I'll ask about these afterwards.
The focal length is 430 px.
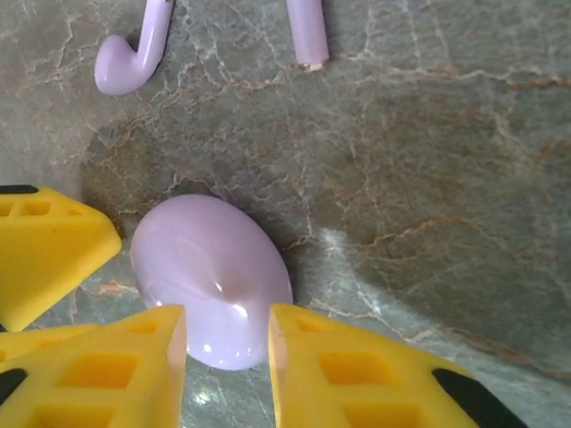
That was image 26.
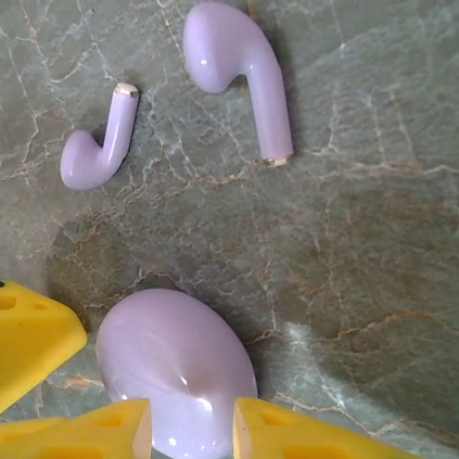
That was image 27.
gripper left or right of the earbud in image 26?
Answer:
Right.
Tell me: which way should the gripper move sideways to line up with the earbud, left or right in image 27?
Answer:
Left.
